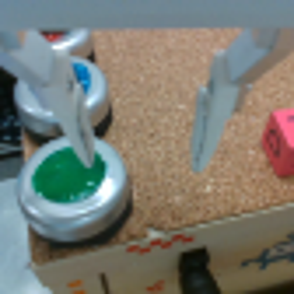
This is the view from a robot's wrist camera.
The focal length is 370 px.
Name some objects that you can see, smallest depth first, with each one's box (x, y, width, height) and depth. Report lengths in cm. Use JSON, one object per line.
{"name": "green push button", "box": [32, 147, 73, 56], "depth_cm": 22.2}
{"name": "pink cube", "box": [262, 108, 32, 67], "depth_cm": 25.9}
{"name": "black knob", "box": [178, 248, 42, 46], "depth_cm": 29.1}

